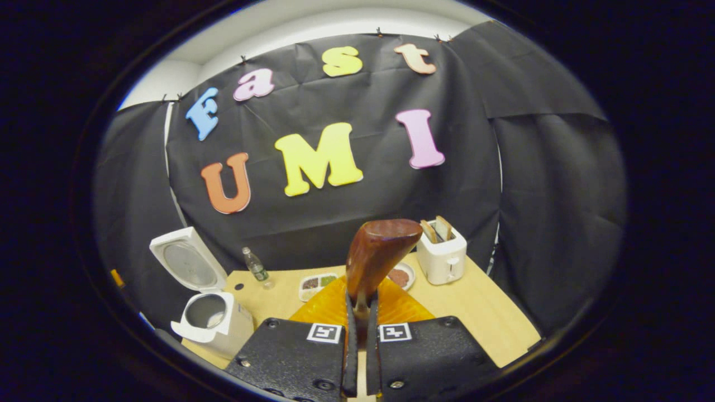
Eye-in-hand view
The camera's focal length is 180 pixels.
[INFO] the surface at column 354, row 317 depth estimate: 0.08 m
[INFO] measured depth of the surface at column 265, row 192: 0.78 m
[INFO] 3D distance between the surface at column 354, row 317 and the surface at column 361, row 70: 1.06 m
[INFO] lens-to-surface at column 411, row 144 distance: 0.77 m
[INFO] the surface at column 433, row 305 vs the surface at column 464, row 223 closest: the surface at column 433, row 305
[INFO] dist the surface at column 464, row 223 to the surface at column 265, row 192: 1.03 m
